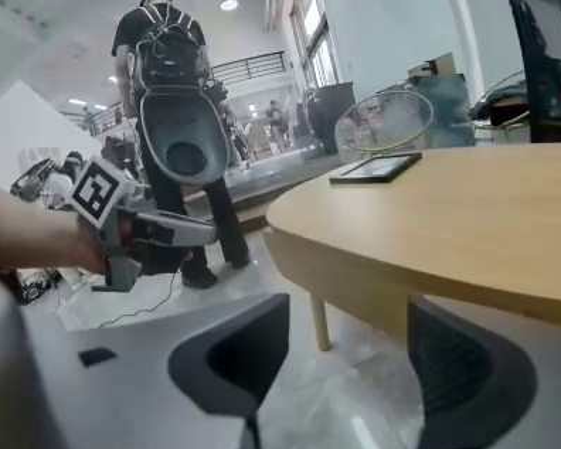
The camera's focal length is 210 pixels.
Operator: What is the depth value of the spot at (459, 234)?
Robot: About 155 millimetres.
Operator: What is the depth value of the spot at (437, 72)?
Robot: About 1124 millimetres.
Operator: What is the depth value of the spot at (366, 92)?
Robot: About 2434 millimetres.
Operator: What is the depth value of the spot at (471, 33)?
Robot: About 762 millimetres.
Operator: What is the depth value of the spot at (412, 84)?
Robot: About 969 millimetres.
Operator: What is the depth value of the spot at (339, 13)?
Robot: About 2214 millimetres.
Operator: Please compute the straight-line distance between the spot at (412, 84) and the spot at (366, 92).
Robot: About 1782 millimetres.
Operator: Could you tell me how far apart the spot at (437, 72) and the spot at (530, 194) really are?
Robot: About 1798 millimetres.
